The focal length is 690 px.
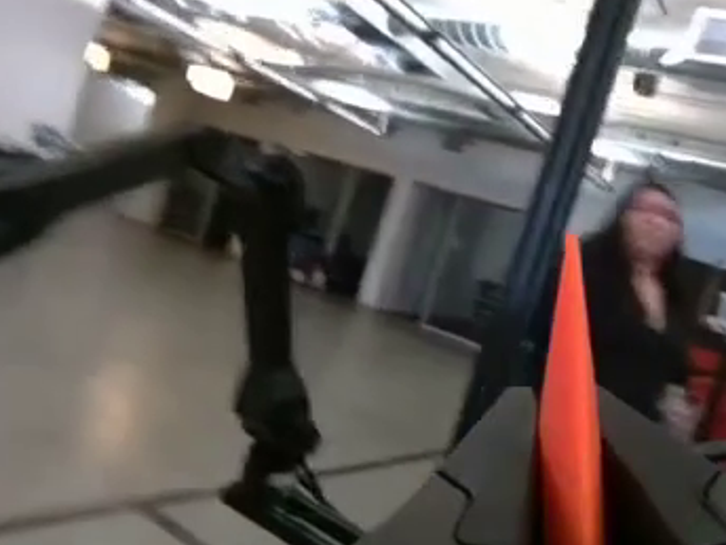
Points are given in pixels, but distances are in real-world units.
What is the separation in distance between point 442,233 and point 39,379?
2.882m

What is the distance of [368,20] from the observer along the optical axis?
16.153ft

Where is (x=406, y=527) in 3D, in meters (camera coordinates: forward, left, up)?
(0.061, -0.004, -0.023)

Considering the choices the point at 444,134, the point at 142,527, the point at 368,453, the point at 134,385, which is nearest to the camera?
the point at 142,527

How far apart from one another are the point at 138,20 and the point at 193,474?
4013 millimetres

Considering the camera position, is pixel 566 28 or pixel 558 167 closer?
pixel 558 167

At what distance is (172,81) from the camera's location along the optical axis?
18.803ft

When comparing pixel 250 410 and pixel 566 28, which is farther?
pixel 566 28

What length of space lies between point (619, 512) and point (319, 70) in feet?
18.847

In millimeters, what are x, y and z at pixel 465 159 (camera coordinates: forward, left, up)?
(5168, -796, 860)

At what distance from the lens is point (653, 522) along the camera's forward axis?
0.202 feet

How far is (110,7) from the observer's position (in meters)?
5.583

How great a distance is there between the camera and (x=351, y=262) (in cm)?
554.6

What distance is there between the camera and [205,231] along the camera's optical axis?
244.78 inches

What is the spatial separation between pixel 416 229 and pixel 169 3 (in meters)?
2.545

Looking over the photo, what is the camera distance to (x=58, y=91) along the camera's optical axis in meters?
5.527

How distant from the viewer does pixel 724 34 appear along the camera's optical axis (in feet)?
11.186

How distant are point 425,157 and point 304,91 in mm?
1129

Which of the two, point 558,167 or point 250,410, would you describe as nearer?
point 558,167

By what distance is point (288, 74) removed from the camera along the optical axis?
5.653 m

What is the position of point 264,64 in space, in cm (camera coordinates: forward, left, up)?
(566.8, 74.1, 164.7)

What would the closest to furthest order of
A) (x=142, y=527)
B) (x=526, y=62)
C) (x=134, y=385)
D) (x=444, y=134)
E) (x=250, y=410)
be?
(x=250, y=410), (x=142, y=527), (x=134, y=385), (x=526, y=62), (x=444, y=134)

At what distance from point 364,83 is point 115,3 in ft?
6.368
